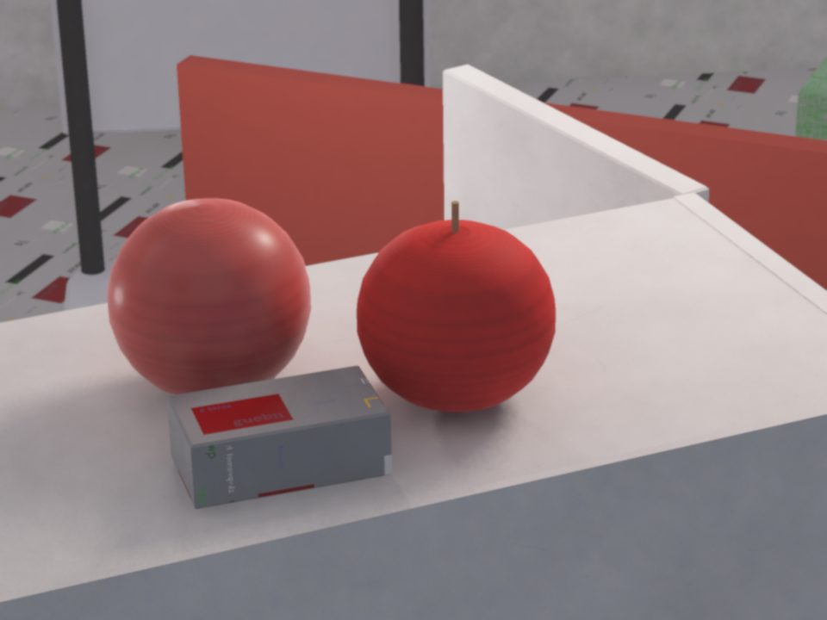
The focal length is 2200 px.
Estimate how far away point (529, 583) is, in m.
0.698
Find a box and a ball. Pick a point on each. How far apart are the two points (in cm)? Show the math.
Box: pixel (279, 436), depth ≈ 66.7 cm
Ball: pixel (208, 297), depth ≈ 69.1 cm
Offset across the image ≈ 4.8 cm
Depth offset = 69.1 − 66.7 = 2.4 cm
Total distance = √(offset across the image² + depth offset²) = √(4.8² + 2.4²) = 5.4 cm
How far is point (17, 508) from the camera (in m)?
0.672
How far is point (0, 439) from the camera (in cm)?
71.0
